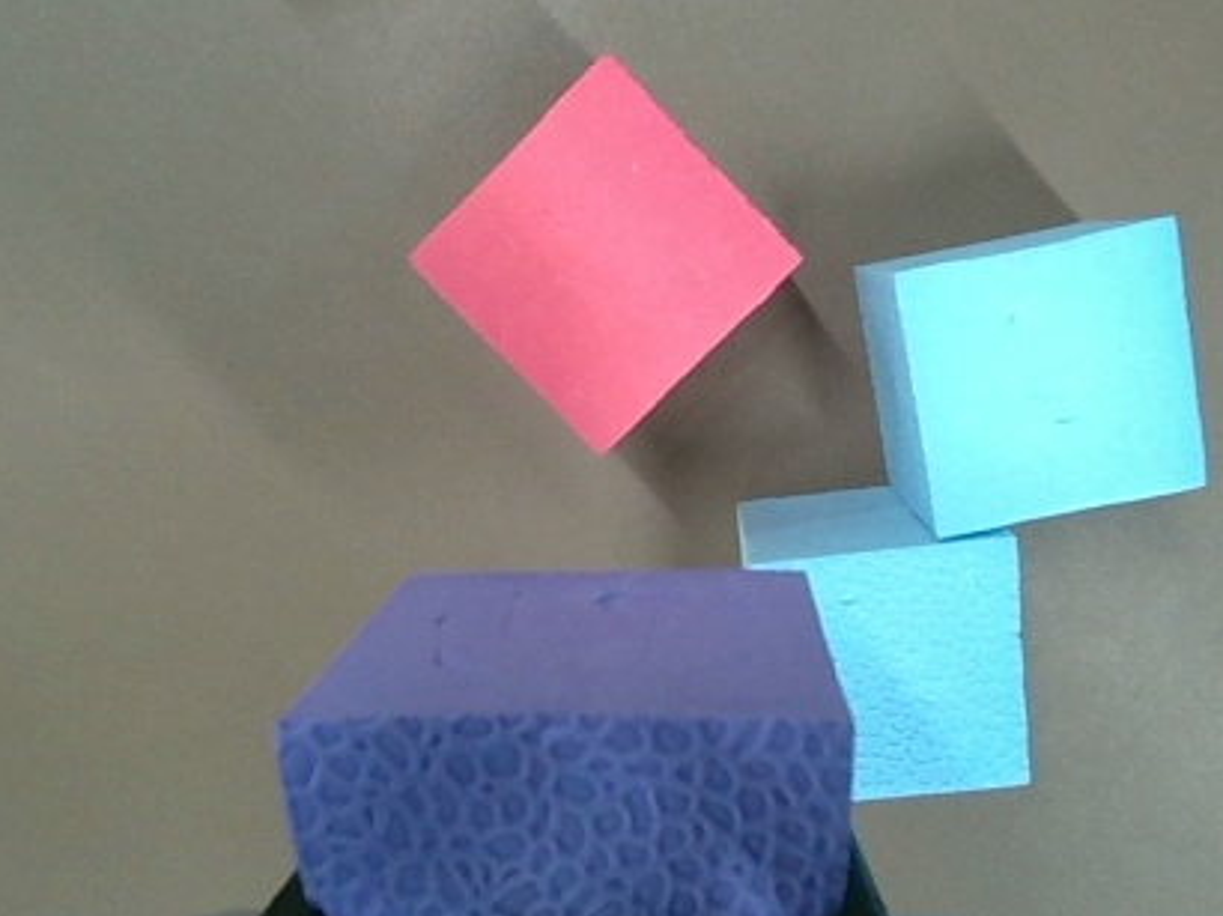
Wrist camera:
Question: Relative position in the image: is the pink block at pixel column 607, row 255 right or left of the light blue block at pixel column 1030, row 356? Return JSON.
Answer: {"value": "left"}

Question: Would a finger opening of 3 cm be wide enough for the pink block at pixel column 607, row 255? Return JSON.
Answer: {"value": false}

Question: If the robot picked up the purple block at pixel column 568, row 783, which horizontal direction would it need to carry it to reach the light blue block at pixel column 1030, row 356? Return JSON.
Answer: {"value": "right"}

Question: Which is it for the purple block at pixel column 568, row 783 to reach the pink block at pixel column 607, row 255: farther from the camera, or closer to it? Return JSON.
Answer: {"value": "farther"}

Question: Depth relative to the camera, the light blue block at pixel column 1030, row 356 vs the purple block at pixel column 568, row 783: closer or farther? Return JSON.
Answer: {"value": "farther"}

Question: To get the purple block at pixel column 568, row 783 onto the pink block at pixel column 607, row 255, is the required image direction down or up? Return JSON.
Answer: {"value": "up"}

